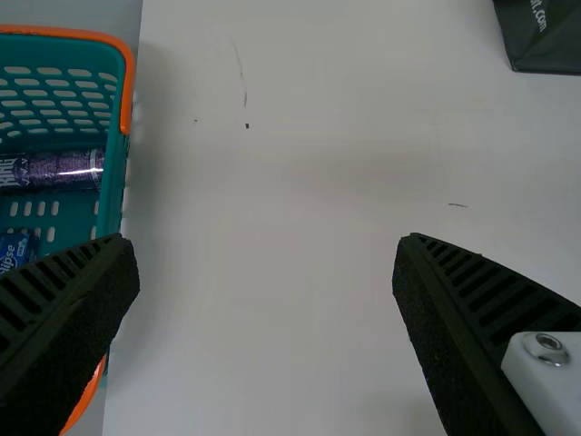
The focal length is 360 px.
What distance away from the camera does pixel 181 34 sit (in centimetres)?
43.4

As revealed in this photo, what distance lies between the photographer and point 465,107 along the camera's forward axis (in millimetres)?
446

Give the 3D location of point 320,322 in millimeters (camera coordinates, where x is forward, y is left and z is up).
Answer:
(350, -30, -108)

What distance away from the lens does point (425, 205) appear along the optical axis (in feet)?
1.311

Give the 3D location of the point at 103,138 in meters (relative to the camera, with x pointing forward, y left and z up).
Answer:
(0.500, 0.265, 0.105)

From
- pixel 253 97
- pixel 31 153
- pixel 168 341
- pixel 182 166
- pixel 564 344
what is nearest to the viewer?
pixel 564 344

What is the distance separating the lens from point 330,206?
1.270 feet

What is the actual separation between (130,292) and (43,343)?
4.0 centimetres

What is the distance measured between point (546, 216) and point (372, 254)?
0.725ft

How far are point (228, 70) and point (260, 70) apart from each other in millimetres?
39

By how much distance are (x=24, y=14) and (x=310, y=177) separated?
48.4 cm

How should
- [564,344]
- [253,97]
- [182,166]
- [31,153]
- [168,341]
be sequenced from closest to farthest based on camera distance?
[564,344], [168,341], [182,166], [253,97], [31,153]

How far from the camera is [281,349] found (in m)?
0.339

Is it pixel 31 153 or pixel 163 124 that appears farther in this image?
pixel 31 153

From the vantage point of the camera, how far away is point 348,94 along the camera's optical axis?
1.420 feet

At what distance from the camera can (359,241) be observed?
37.9cm

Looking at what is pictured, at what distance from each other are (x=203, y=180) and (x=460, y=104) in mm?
333

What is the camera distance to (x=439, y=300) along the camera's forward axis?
0.275 feet

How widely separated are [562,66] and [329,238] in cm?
39.8

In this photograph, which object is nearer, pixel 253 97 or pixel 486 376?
pixel 486 376

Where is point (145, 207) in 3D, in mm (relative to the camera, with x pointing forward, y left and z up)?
(366, 150, 5)

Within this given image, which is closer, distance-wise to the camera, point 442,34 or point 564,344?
point 564,344

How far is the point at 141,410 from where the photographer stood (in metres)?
0.312
